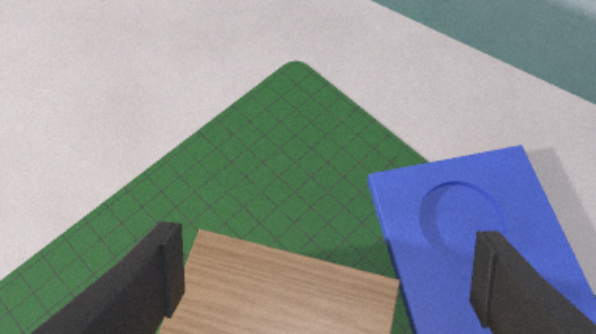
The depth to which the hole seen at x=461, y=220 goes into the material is 0.005 meters.
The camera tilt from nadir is 27°.
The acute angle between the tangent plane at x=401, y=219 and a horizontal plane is 0°.
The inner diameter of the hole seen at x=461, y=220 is 0.044 meters.
